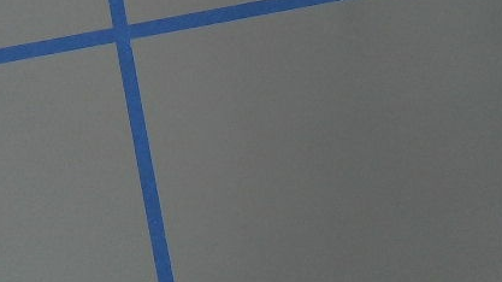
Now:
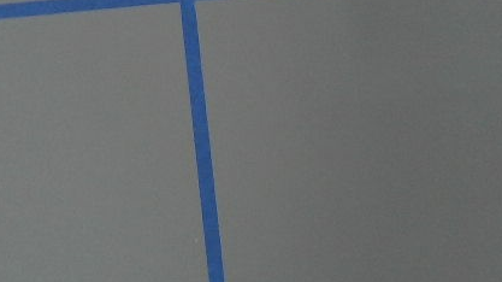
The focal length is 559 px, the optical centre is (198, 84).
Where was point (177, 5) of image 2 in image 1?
[113, 45]
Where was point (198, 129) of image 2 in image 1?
[144, 167]
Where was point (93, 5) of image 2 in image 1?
[30, 53]
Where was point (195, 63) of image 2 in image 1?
[136, 101]
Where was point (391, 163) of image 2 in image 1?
[338, 183]
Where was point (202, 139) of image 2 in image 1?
[149, 176]
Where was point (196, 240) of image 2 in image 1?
[151, 277]
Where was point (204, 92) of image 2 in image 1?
[146, 129]
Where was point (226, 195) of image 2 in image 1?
[177, 230]
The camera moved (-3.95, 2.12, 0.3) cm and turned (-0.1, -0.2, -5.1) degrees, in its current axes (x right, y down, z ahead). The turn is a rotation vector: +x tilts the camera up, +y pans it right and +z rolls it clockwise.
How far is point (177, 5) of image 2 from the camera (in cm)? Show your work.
Match in image 1: (113, 45)
Lens distortion: small
Corrected for the turn = (113, 45) rotated by (0.1, 0.2, 5.1) degrees = (119, 37)
Parallax in x = 119 − 177 = -58 px
Pixels from centre = 119 − 198 = -79 px
Depth = (focal length × move right − pixels from centre × move ahead) / parallax = (559 × (-3.95) − (-79) × 0.3) / (-58) = (-2208.05 − (-23.7)) / (-58) = -2184.35 / (-58) = 37.7 cm
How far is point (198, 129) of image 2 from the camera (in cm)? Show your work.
Match in image 1: (144, 167)
Lens distortion: small
Corrected for the turn = (144, 167) rotated by (0.1, 0.2, 5.1) degrees = (139, 161)
Parallax in x = 139 − 198 = -59 px
Pixels from centre = 139 − 198 = -59 px
Depth = (focal length × move right − pixels from centre × move ahead) / parallax = (559 × (-3.95) − (-59) × 0.3) / (-59) = (-2208.05 − (-17.7)) / (-59) = -2190.35 / (-59) = 37.1 cm
